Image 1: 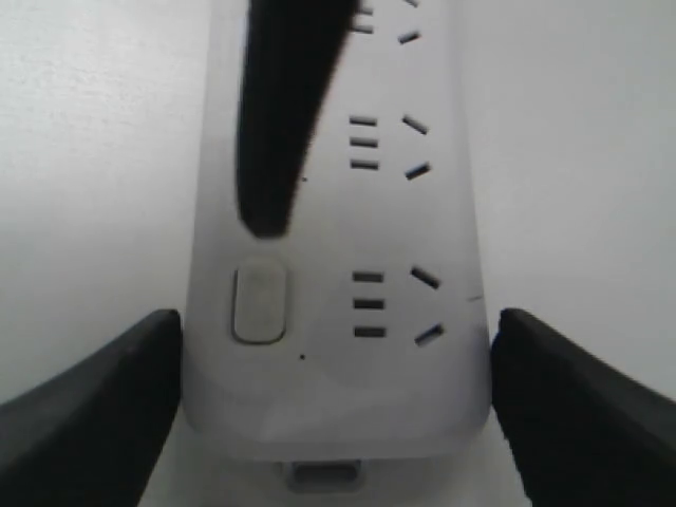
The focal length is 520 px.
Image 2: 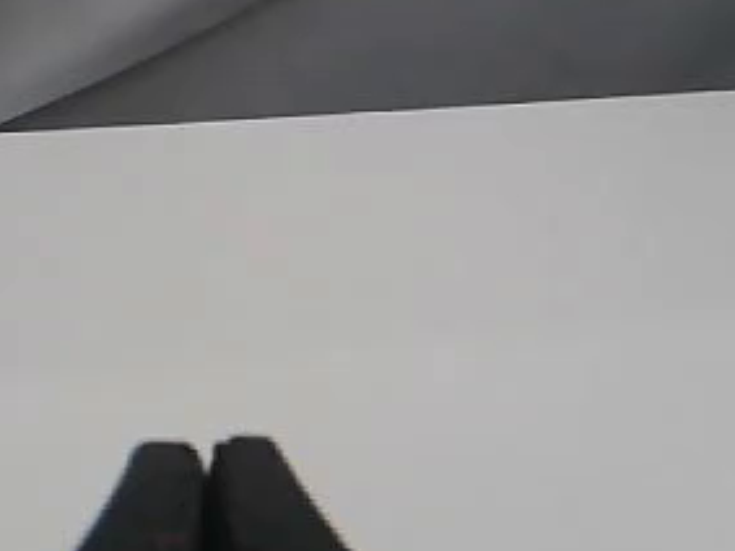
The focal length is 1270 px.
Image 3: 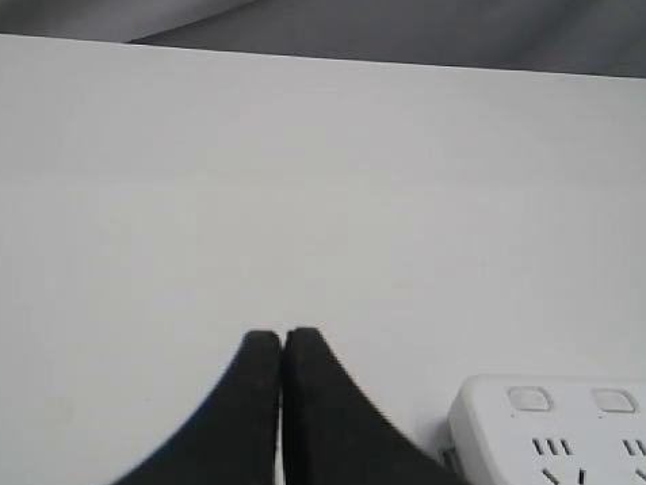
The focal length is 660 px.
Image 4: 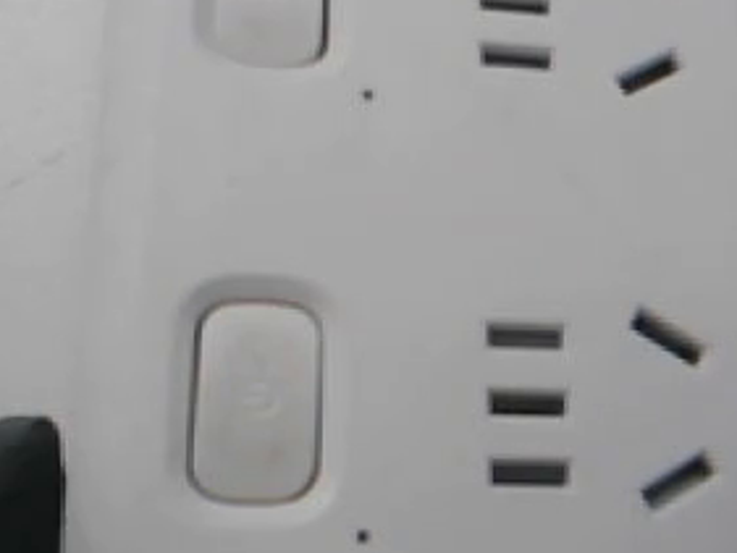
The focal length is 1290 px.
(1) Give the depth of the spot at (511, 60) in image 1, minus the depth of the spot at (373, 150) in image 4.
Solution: 61 millimeters.
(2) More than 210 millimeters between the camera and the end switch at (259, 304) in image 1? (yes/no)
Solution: No.
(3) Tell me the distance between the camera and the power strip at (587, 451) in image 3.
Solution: About 290 millimeters.
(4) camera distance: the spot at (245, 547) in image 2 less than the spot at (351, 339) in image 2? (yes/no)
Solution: Yes.
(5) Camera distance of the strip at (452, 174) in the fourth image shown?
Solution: About 123 millimeters.
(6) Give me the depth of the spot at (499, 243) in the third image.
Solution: About 449 millimeters.
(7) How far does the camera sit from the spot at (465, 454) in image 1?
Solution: About 140 millimeters.
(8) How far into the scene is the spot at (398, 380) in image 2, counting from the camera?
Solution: About 483 millimeters.
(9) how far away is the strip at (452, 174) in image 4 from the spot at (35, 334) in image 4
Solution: About 50 millimeters.
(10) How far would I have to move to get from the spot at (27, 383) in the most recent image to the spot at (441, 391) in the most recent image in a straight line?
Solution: About 48 millimeters.
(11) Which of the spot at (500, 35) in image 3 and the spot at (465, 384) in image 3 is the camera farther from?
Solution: The spot at (500, 35) in image 3.
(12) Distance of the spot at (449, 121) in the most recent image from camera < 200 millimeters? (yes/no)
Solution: Yes.
